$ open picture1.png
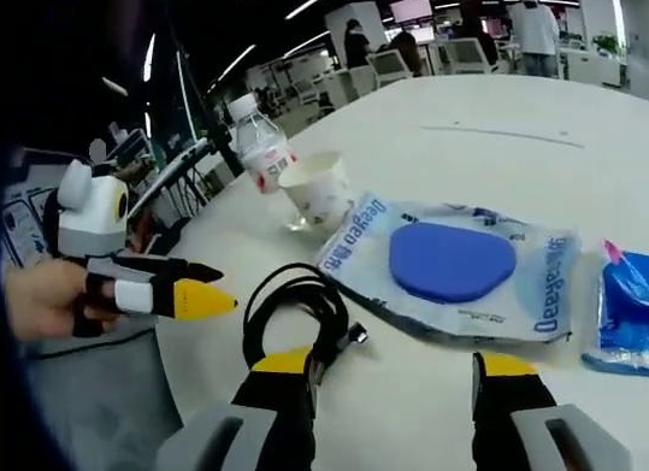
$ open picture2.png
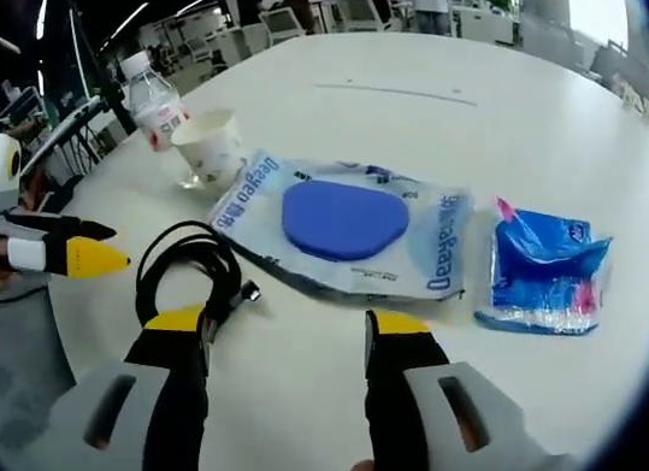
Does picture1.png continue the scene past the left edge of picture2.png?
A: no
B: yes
B: yes

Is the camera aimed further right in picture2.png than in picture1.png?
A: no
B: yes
B: yes

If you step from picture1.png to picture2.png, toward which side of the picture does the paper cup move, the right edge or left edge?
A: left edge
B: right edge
A: left edge

